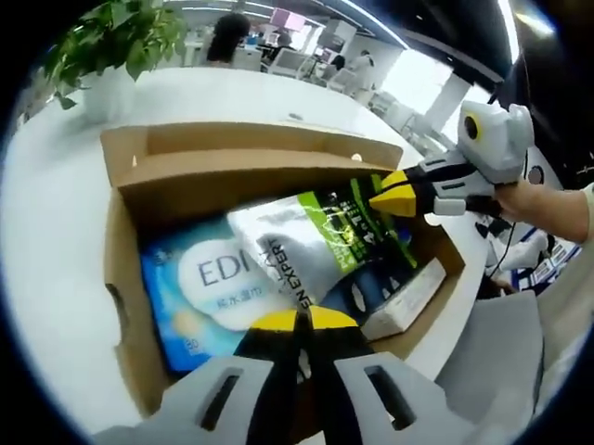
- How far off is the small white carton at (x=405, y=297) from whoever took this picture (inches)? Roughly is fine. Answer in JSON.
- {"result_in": 5}
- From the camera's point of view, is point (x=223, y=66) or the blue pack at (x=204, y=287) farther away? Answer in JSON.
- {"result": "point (x=223, y=66)"}
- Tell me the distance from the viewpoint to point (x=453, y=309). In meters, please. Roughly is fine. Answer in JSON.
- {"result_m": 0.24}
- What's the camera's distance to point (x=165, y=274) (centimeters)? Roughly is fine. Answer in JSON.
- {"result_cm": 11}
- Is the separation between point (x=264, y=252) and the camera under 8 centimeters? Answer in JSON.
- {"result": false}
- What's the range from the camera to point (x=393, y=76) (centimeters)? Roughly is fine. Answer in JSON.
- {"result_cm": 396}
